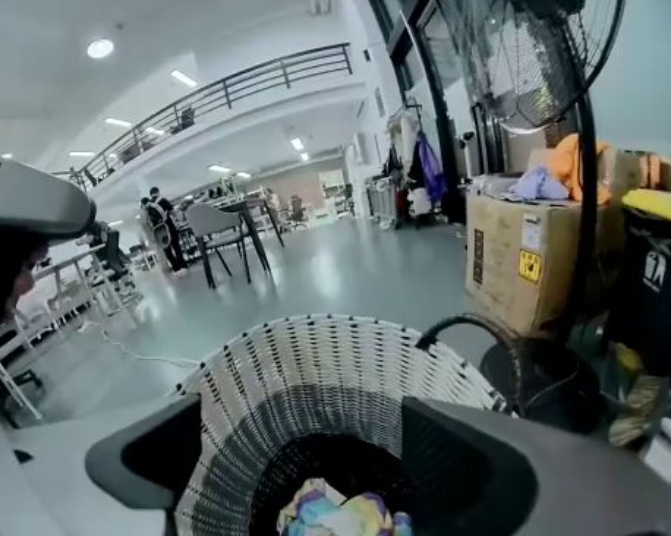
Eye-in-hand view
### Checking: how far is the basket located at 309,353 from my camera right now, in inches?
The basket located at 309,353 sits about 14 in away.

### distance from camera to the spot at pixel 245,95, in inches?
Roughly 154 in.

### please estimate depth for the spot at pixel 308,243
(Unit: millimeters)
It's roughly 3210 mm from the lens.

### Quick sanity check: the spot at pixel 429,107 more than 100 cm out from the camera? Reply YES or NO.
YES.

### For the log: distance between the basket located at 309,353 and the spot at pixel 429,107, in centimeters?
My estimate is 322 cm.

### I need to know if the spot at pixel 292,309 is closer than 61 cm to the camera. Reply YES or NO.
NO.

